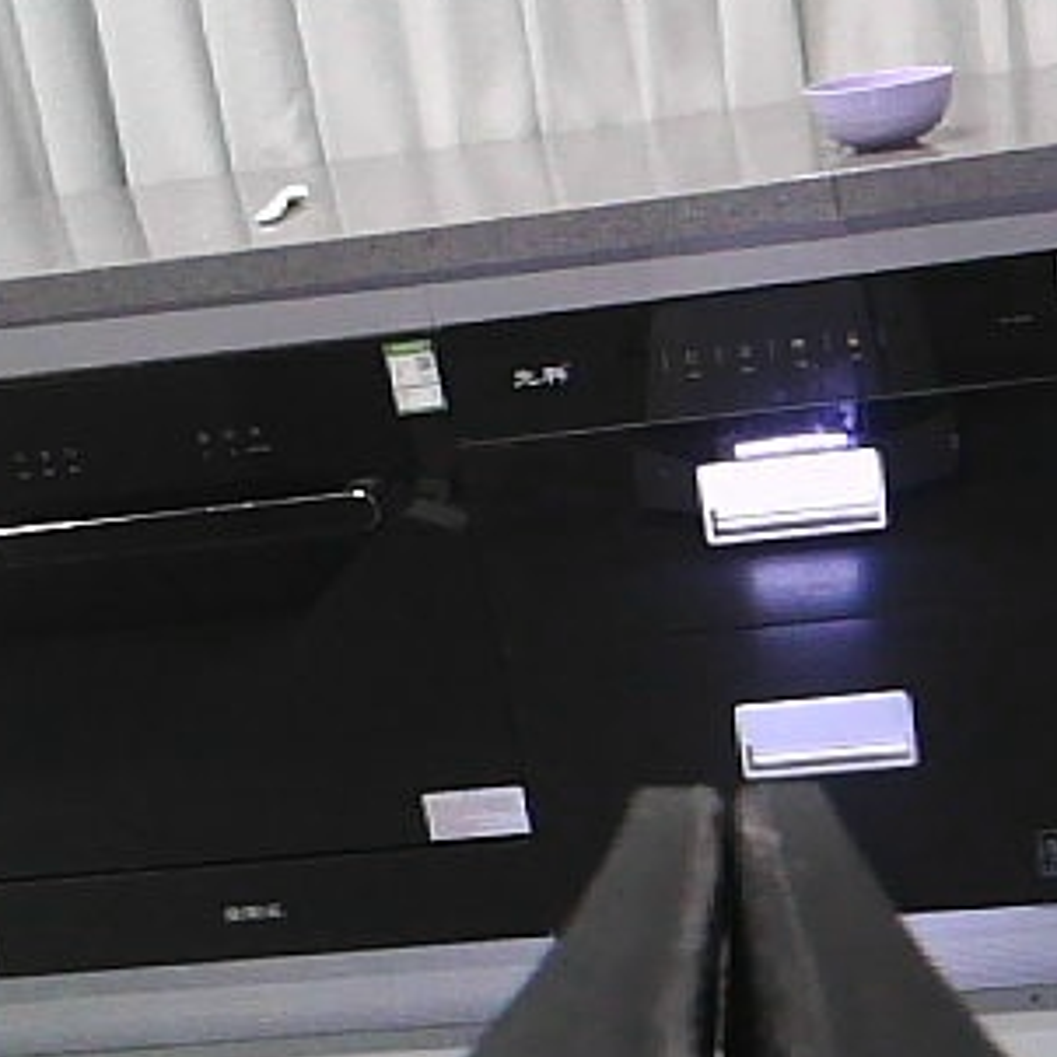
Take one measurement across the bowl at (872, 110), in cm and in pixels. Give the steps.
Physical size ≈ 11.1 cm
Edge pixels: (818, 121), (945, 96)
Size in the image = sqrt((945 - 818)^2 + (121 - 96)^2) = 129 px
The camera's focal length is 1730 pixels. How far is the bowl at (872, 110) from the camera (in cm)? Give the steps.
Depth = focal length * physical size / size in the image = 1730 * 11.1 / 129 = 148.9 cm
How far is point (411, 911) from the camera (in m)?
1.69
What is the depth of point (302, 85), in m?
2.07
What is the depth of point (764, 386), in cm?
144.3
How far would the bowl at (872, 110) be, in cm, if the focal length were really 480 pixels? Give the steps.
Depth = focal length * physical size / size in the image = 480 * 11.1 / 129 = 41.3 cm
